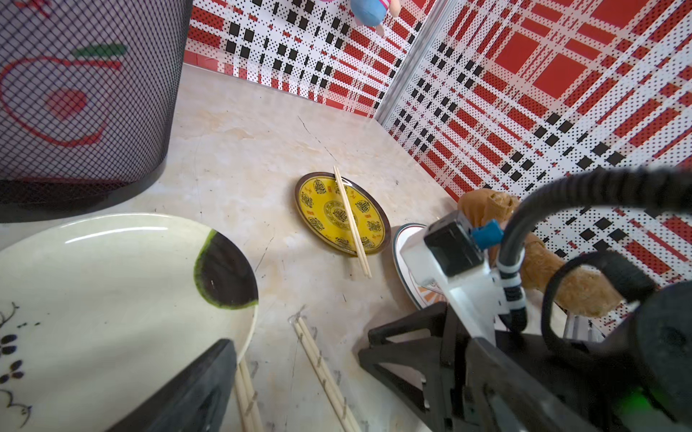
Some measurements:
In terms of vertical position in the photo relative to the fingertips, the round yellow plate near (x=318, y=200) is further up.
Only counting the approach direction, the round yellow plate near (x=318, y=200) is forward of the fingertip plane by 25.8 cm.
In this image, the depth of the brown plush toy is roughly 35.0 cm.
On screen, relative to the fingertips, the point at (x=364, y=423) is lower.
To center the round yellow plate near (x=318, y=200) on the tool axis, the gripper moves 4.5 cm to the left and 5.4 cm down.
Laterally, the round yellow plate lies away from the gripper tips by 4.5 cm to the left.
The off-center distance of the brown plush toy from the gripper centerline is 34.3 cm to the right.
